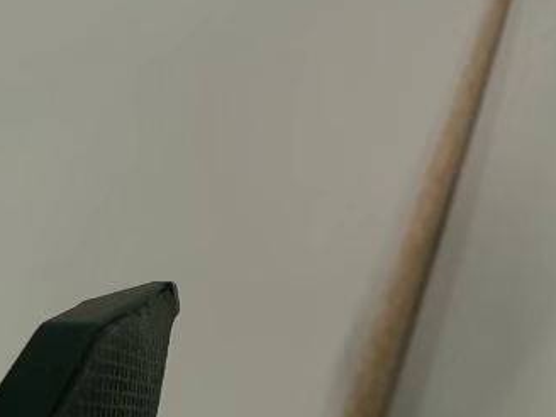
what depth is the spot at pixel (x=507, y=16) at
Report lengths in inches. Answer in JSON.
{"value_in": 7.5}
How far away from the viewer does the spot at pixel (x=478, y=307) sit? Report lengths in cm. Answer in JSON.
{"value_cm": 14.2}
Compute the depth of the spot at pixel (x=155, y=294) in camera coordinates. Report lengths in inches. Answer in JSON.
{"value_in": 3.6}
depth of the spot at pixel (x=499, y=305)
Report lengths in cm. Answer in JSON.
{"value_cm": 14.1}
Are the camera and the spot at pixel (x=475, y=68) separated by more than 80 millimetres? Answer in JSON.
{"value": true}
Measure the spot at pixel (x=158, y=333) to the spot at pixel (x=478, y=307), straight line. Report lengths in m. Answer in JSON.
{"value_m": 0.076}
